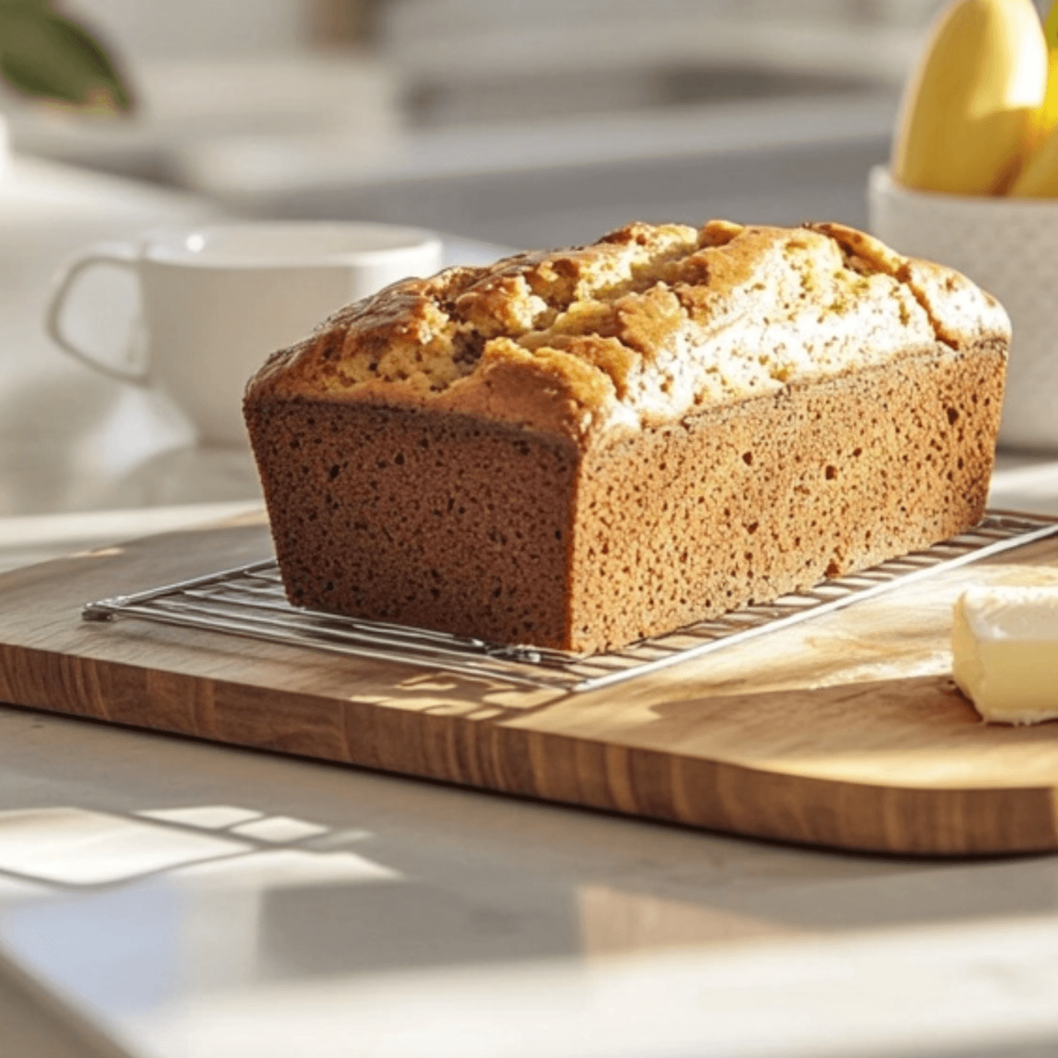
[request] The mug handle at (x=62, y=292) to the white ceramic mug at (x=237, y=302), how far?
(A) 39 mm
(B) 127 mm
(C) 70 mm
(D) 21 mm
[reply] C
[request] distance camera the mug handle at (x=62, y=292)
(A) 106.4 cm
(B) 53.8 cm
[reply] A
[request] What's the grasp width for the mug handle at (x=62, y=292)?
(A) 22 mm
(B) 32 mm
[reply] B
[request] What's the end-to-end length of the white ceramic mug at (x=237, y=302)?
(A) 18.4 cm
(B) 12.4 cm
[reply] B
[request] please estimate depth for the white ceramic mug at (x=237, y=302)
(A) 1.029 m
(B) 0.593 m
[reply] A
